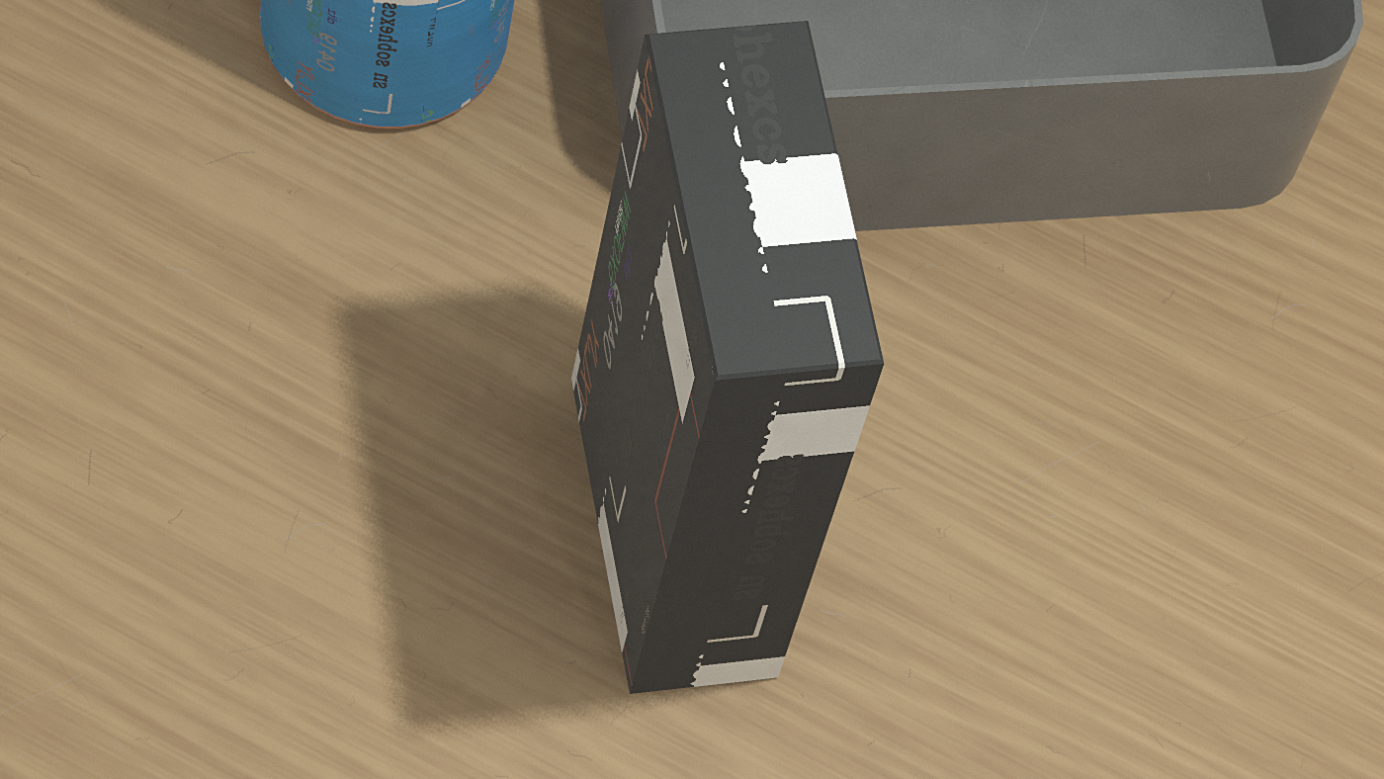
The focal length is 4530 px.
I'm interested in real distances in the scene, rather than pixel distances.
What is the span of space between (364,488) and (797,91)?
188mm

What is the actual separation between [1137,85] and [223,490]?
252 millimetres

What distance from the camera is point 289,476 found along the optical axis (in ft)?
3.741

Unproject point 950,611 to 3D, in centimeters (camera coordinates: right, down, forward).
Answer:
(6.5, 5.6, 114.5)

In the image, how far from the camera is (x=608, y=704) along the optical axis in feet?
3.679

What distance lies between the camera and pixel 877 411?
1.170 meters

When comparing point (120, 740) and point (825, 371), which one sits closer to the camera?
point (825, 371)

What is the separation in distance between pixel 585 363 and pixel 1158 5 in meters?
0.208

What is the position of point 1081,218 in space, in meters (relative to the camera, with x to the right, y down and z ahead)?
(0.104, -0.045, 1.206)

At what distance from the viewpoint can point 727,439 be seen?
1006 millimetres

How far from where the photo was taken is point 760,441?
1010mm

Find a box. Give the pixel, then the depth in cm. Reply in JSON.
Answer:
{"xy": [722, 354], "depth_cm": 98.2}

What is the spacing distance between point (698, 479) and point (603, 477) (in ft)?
0.361

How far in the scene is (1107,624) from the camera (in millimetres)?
1149

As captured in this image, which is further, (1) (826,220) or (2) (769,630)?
(2) (769,630)

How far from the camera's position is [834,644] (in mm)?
1137

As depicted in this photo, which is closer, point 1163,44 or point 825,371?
point 825,371

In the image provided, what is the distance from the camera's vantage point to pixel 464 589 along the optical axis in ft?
3.712
